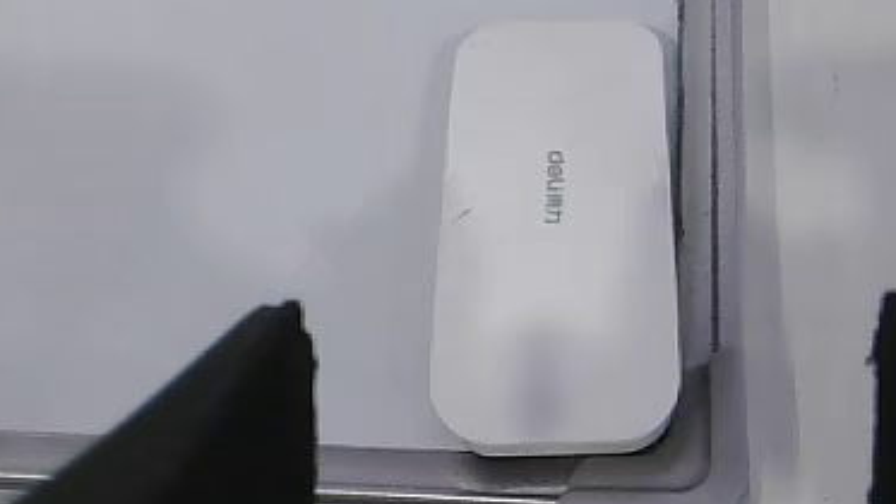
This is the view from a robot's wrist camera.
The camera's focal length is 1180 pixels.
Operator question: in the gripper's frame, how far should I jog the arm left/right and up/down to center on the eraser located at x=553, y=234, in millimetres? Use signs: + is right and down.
[-6, 92]
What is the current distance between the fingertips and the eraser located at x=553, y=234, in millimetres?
210
